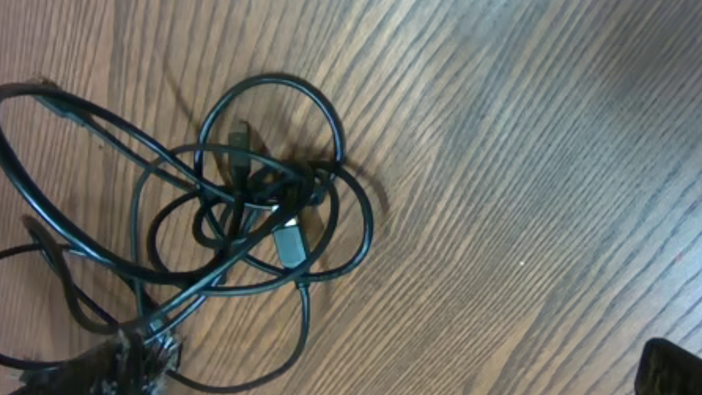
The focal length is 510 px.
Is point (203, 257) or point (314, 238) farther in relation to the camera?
point (203, 257)

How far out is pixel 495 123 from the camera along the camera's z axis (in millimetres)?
233

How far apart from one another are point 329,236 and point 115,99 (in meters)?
0.153

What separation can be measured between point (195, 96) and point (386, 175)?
11.6 cm

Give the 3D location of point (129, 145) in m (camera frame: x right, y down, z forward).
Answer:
(-0.134, -0.032, 0.324)

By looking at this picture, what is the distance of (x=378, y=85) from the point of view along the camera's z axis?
0.248 meters

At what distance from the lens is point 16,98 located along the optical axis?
1.128 ft

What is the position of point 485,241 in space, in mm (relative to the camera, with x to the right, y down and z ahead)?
(70, 23, 261)

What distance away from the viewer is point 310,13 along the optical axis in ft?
0.805

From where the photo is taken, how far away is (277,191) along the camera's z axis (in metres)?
0.286

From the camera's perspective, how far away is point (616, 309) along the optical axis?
9.77 inches

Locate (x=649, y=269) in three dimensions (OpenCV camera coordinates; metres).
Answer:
(0.144, 0.035, 0.234)

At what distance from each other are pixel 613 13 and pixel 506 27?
44 millimetres

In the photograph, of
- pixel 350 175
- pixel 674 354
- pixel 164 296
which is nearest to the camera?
pixel 674 354

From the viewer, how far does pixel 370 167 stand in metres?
0.268

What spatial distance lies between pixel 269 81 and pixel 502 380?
0.698 feet

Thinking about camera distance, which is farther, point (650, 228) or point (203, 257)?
point (203, 257)

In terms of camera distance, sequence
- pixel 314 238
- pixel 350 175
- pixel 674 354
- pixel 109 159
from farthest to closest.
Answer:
pixel 109 159 → pixel 314 238 → pixel 350 175 → pixel 674 354

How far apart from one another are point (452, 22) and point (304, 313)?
192 millimetres

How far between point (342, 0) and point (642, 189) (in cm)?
16.4

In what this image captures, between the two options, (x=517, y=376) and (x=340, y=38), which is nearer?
(x=340, y=38)

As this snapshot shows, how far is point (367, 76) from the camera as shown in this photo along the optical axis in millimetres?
247

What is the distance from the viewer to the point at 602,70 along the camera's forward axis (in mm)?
206
